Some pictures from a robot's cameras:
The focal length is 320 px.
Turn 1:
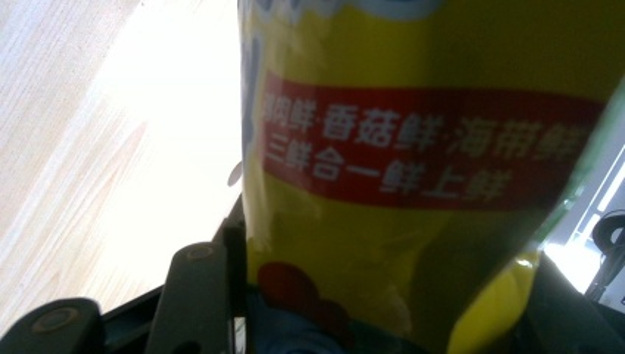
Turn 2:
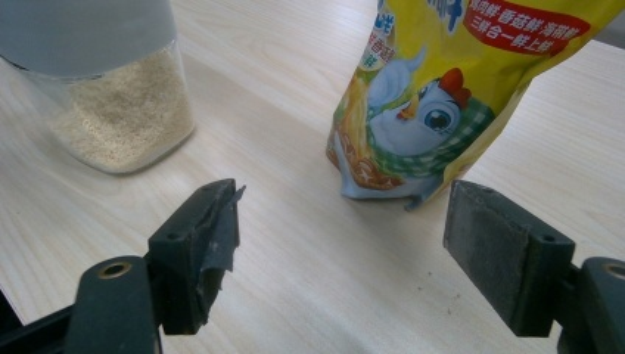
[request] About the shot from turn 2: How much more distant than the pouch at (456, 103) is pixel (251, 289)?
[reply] 1.6 inches
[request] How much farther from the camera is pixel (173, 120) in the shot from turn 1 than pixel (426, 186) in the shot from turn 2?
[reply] 5.5 inches
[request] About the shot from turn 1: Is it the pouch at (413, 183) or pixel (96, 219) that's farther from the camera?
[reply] Pixel (96, 219)
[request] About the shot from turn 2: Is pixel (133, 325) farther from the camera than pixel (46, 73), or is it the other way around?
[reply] Pixel (46, 73)
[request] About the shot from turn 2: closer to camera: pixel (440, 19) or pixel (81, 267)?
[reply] Pixel (440, 19)
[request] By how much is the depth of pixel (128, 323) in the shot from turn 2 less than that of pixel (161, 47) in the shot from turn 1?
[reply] 7.9 inches
